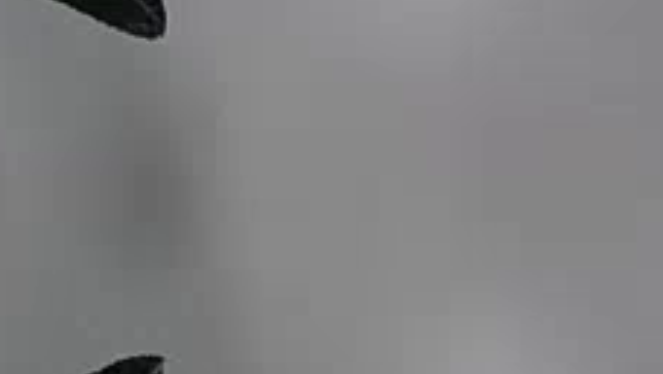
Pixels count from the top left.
Query: what's the real distance the spot at pixel (465, 311) to the spot at pixel (302, 273)
[cm]
Result: 8.8
Query: what's the real distance the spot at pixel (509, 267) to the spot at pixel (354, 65)
[cm]
Result: 12.8
Query: what's the real distance the spot at pixel (357, 135) to the spot at pixel (188, 112)
[cm]
Result: 7.1
Query: how about the spot at pixel (465, 311), is it farther than 10 centimeters from the camera
Result: Yep.
